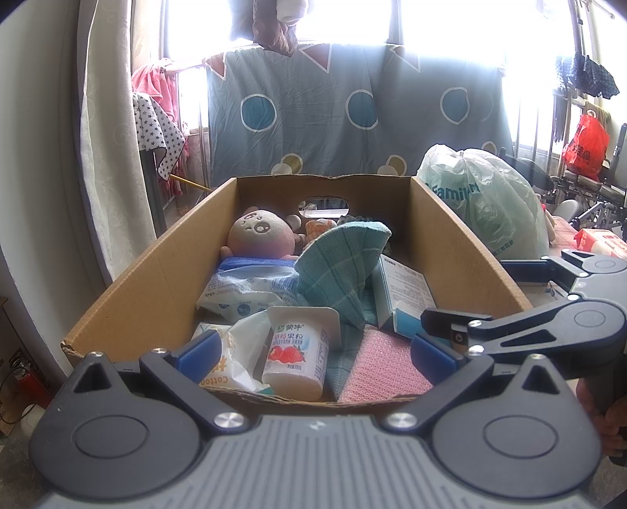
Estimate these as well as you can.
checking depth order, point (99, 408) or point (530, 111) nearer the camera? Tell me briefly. Point (99, 408) is closer to the camera.
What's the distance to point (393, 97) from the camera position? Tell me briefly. About 1311 mm.
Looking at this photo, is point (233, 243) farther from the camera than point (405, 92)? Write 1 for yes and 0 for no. 0
